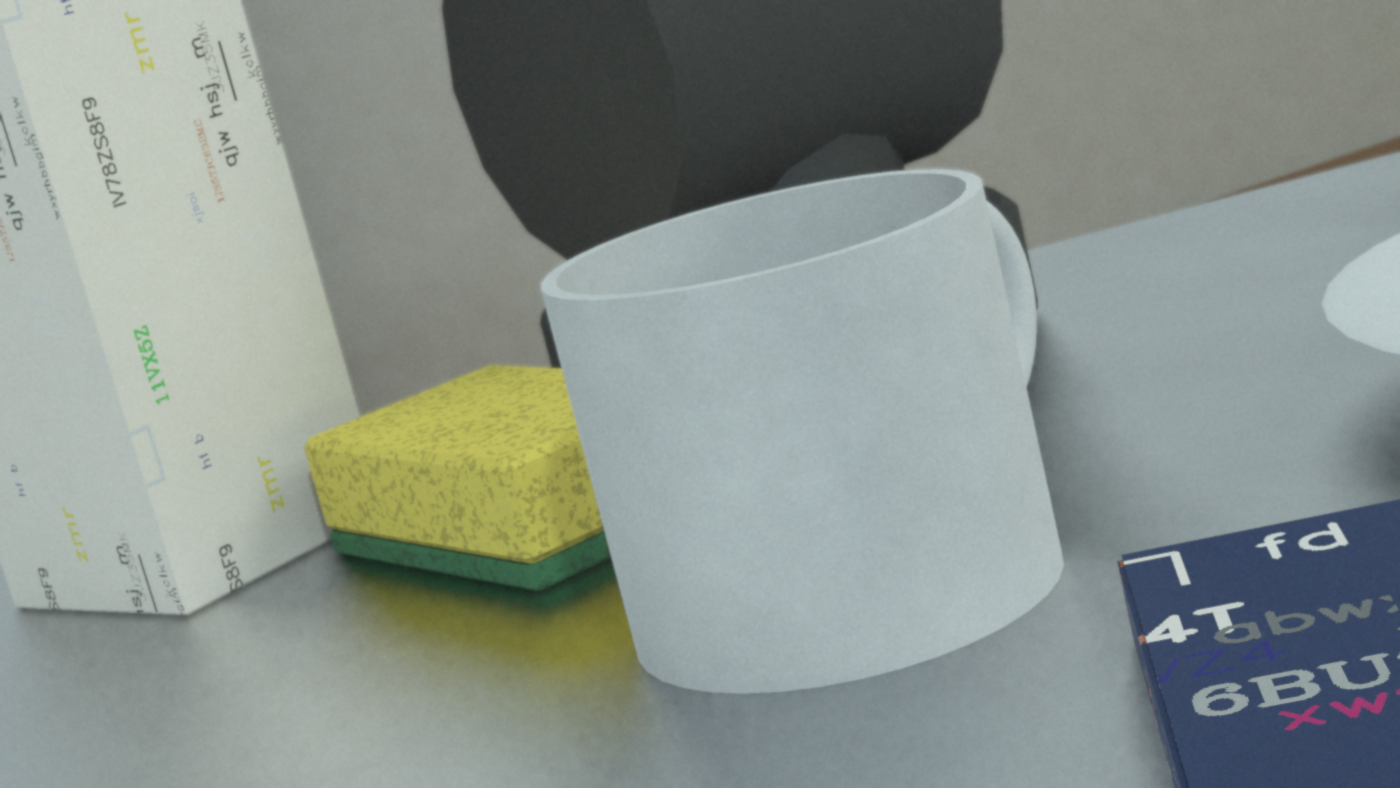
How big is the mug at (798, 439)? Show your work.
True span: about 8.4 cm
Edge pixels: (595, 493), (1028, 379)
Span in the image = sqrt((1028 - 595)^2 + (493 - 379)^2) = 448 px
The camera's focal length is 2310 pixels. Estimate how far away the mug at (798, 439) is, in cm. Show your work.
Distance from the camera = focal length * true span / span in the image = 2310 * 8.4 / 448 = 43.3 cm
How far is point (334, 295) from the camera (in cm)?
330.1
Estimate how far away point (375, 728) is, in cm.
45.1
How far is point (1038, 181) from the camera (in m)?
3.724
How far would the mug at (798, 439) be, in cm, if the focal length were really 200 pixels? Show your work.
Distance from the camera = focal length * true span / span in the image = 200 * 8.4 / 448 = 3.8 cm
